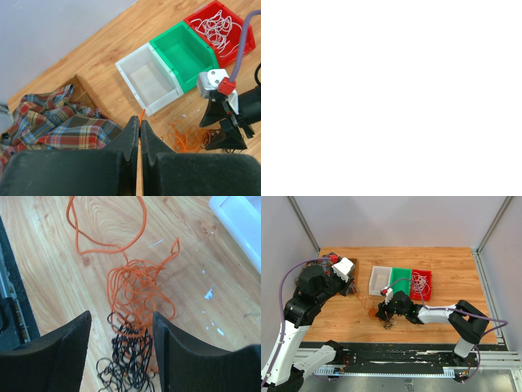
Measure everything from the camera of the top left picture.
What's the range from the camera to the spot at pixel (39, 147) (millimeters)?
407
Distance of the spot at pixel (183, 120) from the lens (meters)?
0.489
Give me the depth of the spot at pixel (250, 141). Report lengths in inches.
16.6
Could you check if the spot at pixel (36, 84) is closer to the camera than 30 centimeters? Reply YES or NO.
NO.
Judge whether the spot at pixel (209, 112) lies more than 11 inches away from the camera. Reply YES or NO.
YES.
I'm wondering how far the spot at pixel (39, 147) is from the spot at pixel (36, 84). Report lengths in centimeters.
37.1
